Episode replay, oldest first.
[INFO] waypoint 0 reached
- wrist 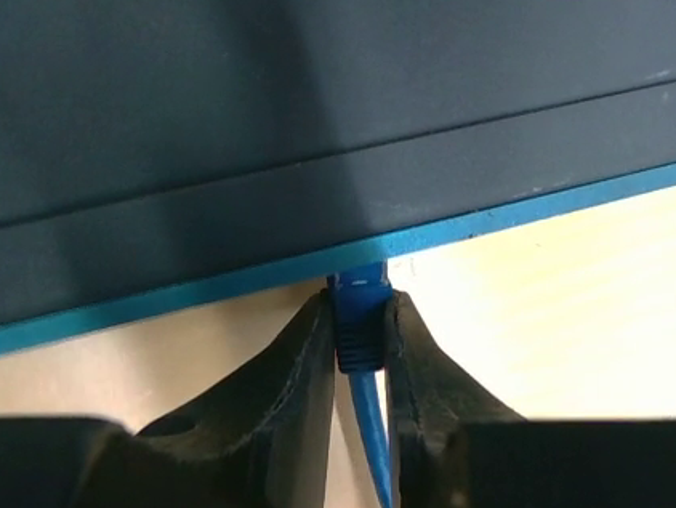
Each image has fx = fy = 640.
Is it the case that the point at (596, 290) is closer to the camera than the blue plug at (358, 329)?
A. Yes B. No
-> B.
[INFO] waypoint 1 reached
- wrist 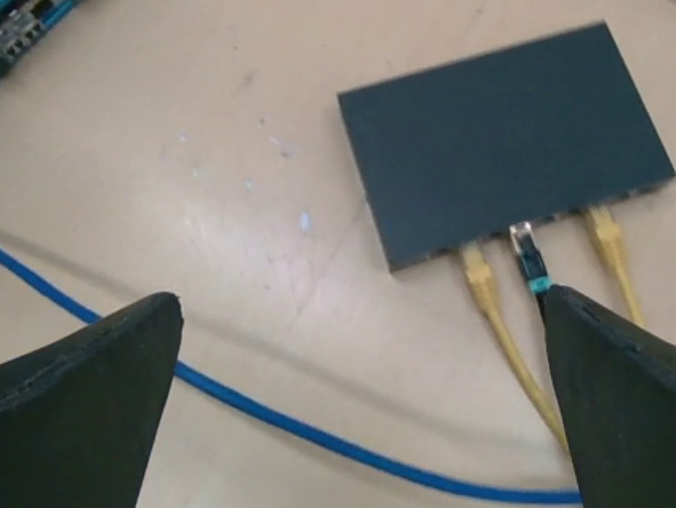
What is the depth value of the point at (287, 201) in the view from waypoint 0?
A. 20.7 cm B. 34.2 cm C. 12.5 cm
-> C.
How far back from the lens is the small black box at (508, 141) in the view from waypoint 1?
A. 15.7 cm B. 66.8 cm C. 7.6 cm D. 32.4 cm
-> D.
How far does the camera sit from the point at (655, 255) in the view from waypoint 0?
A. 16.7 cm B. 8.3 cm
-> A.
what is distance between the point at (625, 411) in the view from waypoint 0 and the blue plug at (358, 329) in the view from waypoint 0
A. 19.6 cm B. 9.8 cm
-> B.
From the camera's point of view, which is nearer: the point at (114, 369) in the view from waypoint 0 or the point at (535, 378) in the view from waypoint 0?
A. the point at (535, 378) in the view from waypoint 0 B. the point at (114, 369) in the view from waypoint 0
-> B.
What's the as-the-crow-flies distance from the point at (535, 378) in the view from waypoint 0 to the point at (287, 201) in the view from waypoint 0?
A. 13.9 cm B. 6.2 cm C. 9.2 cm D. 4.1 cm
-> C.
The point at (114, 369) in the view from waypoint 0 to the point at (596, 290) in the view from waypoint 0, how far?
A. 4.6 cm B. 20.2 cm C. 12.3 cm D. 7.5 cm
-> C.
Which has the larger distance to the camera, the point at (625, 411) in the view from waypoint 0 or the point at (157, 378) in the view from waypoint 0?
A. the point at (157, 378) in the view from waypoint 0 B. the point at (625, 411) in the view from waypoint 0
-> B.
